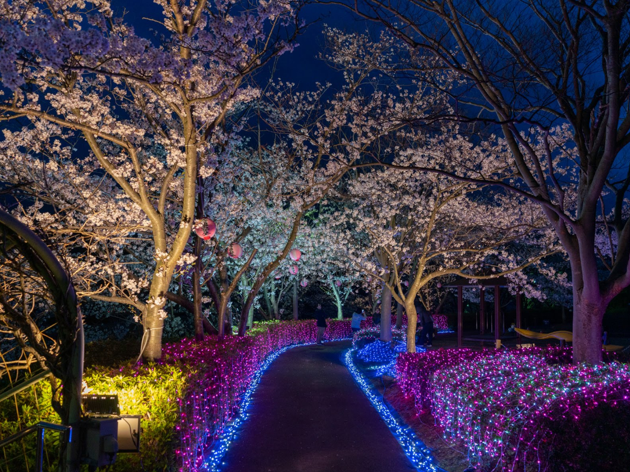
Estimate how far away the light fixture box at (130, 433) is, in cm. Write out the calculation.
Edges: (129, 414), (128, 452)
True span ≈ 29.4 cm
Span in pixels = sqrt((129 - 128)^2 + (452 - 414)^2) = 38 px
Focal length ≈ 450 px
Depth = focal length * true span / span in pixels = 450 * 29.4 / 38 = 348.2 cm
